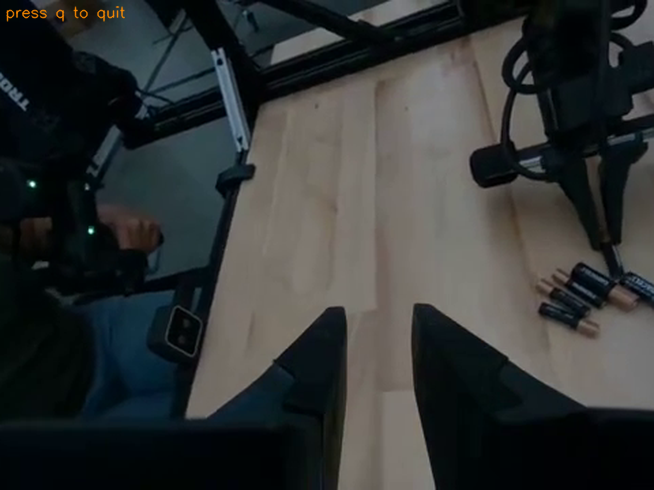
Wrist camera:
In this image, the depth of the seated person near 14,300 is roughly 60.3 centimetres.
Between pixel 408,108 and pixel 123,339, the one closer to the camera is pixel 408,108.
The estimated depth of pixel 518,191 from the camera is 42.4 centimetres.
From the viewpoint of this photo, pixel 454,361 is 7.3 centimetres away.
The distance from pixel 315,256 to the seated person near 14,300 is 44.0 centimetres.
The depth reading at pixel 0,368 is 57.3 centimetres.
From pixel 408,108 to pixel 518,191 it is 20.2 centimetres.
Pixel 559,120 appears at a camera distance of 33.8 centimetres.
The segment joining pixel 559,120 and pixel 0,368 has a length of 69.8 centimetres.
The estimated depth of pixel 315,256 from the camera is 47.9 centimetres.
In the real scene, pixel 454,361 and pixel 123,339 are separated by 80.3 centimetres, point to point.
